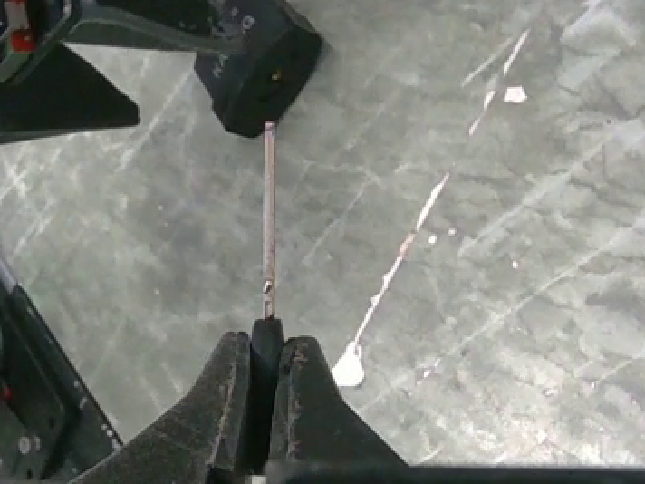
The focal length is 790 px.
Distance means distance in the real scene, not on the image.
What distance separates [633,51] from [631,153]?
0.033 m

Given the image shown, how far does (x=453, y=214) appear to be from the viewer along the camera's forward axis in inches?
11.58

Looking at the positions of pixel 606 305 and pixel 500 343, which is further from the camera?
pixel 500 343

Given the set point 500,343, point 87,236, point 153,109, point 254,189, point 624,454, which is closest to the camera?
point 624,454

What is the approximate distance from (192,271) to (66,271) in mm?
124

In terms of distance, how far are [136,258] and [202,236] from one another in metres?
0.056

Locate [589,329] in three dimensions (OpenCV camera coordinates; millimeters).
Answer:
(86, 28, 255)

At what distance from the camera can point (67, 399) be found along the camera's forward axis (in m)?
0.455

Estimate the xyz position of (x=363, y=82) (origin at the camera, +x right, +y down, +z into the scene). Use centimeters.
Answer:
(1.7, -6.7, 33.0)

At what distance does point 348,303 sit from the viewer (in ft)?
1.063

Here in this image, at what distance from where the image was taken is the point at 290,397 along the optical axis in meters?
0.108

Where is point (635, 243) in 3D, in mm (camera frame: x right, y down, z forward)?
(98, 1, 248)

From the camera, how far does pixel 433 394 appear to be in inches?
11.50

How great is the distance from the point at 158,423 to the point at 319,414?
2.0cm

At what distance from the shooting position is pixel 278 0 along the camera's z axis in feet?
1.114

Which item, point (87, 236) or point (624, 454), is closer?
point (624, 454)

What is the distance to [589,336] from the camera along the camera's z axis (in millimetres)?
254

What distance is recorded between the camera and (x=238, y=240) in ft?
1.226

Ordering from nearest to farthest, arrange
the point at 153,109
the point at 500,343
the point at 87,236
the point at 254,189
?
the point at 500,343
the point at 254,189
the point at 153,109
the point at 87,236

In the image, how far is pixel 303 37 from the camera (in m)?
0.337

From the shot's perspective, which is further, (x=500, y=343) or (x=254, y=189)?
(x=254, y=189)

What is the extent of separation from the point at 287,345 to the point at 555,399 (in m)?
0.154

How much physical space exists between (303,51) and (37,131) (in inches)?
4.80
